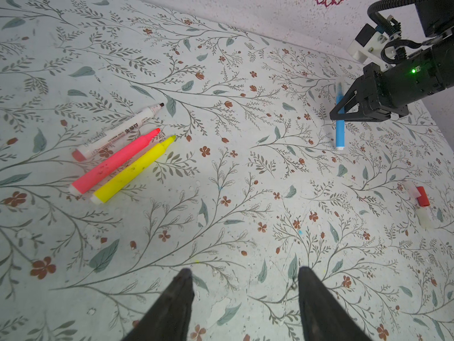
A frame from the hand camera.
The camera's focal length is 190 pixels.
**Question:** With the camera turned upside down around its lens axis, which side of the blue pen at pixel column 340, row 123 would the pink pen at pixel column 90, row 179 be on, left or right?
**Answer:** right

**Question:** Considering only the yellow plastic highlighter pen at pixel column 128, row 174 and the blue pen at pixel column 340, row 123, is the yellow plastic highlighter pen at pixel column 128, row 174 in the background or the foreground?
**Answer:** the foreground

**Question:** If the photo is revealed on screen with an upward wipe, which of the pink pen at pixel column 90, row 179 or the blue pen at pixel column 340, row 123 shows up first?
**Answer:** the pink pen

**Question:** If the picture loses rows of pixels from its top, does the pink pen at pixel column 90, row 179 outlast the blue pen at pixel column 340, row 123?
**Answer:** yes

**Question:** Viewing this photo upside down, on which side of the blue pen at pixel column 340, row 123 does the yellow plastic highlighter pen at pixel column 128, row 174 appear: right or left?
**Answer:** right

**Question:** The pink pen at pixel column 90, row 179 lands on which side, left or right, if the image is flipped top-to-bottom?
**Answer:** left

